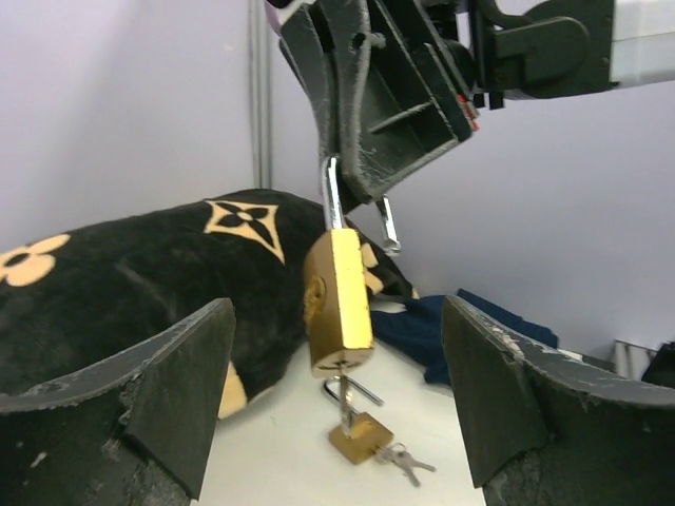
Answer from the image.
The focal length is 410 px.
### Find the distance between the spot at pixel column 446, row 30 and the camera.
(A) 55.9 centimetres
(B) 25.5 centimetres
(B)

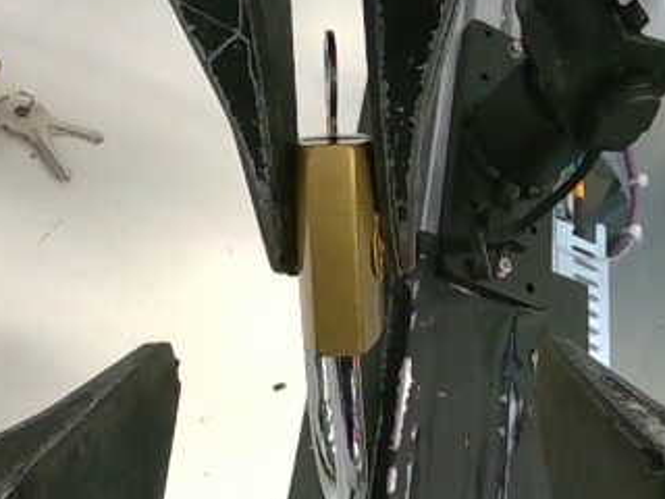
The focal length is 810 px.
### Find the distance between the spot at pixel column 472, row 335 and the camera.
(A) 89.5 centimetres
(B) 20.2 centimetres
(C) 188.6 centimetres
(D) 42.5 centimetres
(D)

